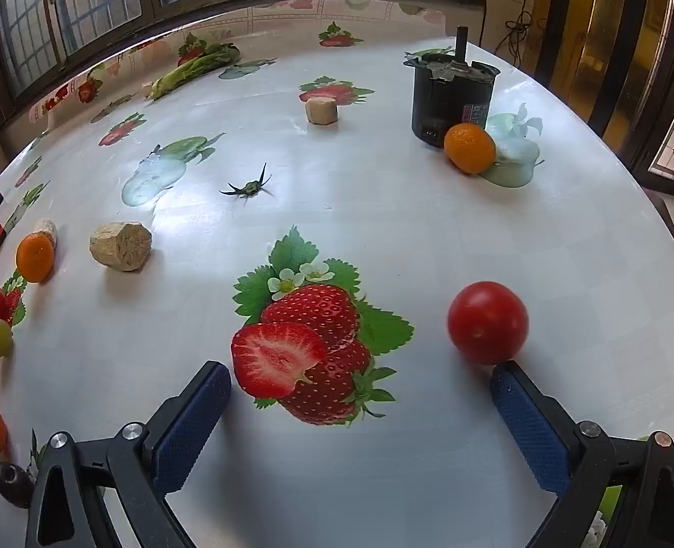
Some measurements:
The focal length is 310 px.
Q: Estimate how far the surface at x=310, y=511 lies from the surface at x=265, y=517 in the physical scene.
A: 0.017 m.
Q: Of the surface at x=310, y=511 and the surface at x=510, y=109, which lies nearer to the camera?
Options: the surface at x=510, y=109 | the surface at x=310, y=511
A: the surface at x=310, y=511
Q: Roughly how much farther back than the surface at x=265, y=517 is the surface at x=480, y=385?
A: 0.023 m.
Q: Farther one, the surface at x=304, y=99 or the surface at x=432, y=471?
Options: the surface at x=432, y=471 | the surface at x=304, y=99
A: the surface at x=304, y=99
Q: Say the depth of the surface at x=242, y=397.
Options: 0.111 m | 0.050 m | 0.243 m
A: 0.111 m
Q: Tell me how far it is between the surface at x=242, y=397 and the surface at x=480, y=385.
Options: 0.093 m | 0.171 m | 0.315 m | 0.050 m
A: 0.093 m
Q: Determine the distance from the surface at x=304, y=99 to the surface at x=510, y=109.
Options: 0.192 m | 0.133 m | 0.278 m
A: 0.192 m
